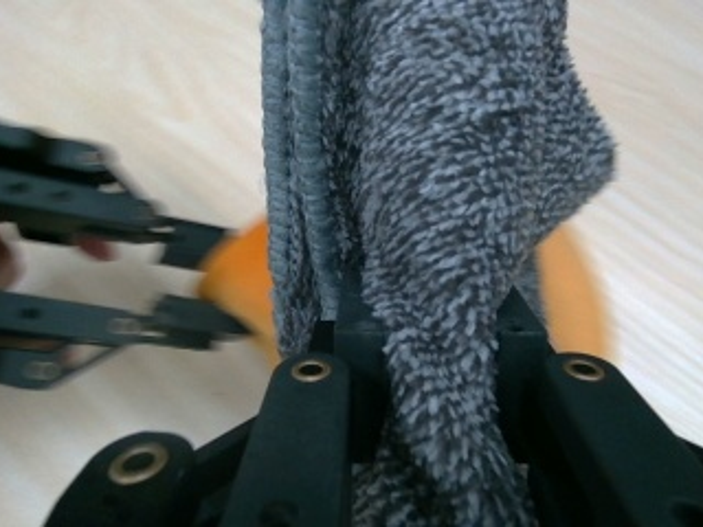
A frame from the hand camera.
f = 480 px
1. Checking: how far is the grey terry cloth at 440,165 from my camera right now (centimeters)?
about 7.6 cm
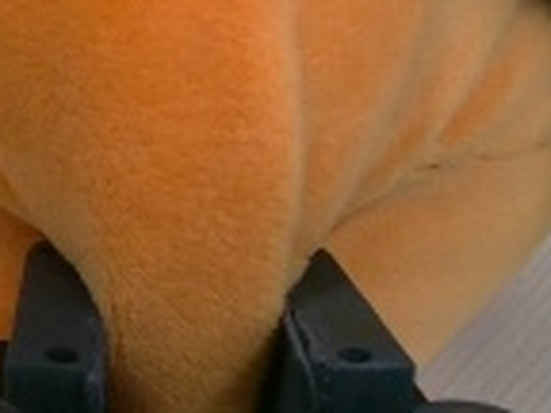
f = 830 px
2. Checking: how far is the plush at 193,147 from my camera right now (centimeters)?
about 7.3 cm
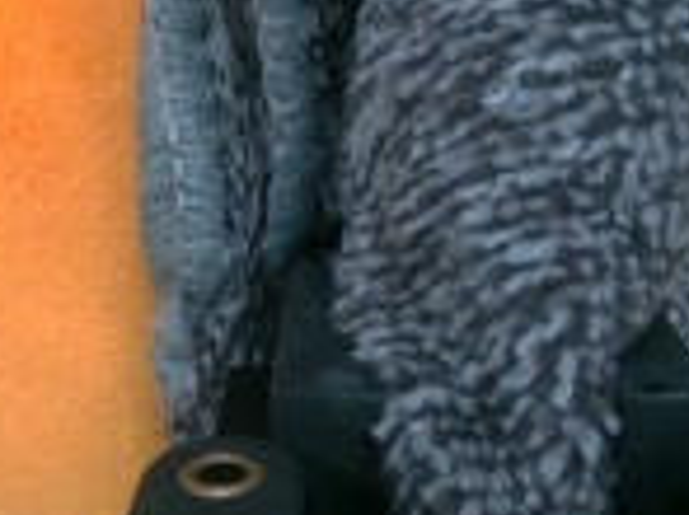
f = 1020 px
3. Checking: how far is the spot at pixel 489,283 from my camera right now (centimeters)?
about 7.5 cm
